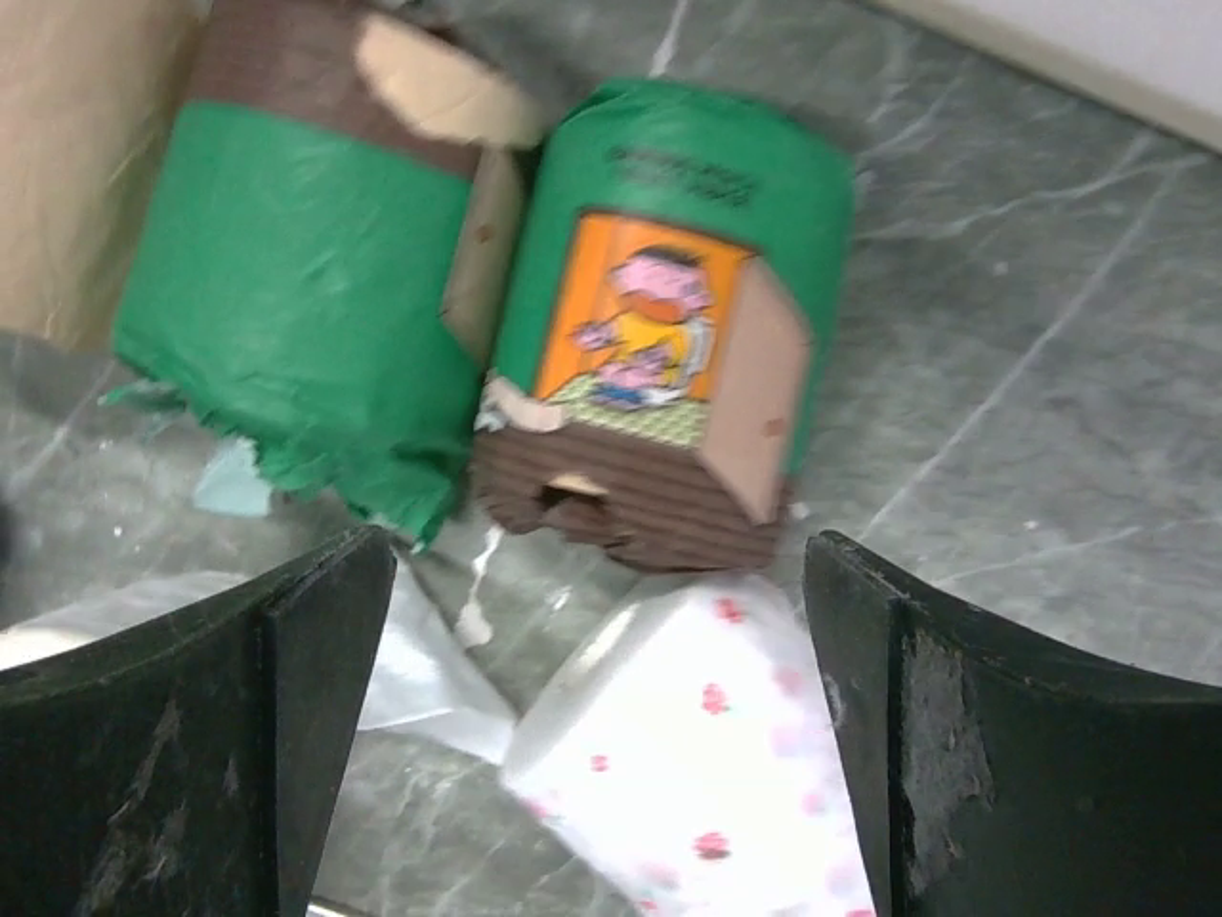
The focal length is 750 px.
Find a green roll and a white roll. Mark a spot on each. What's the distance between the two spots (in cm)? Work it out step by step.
Green roll: at (663, 344), depth ≈ 20.0 cm
White roll: at (676, 755), depth ≈ 20.8 cm
Offset across the image ≈ 11.3 cm
Depth offset = 20.8 - 20.0 = 0.8 cm
Total distance = √(offset across the image² + depth offset²) = √(11.3² + 0.8²) = 11.3 cm
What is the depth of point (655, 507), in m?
0.201
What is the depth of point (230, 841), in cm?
8.5
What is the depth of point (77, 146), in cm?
22.5
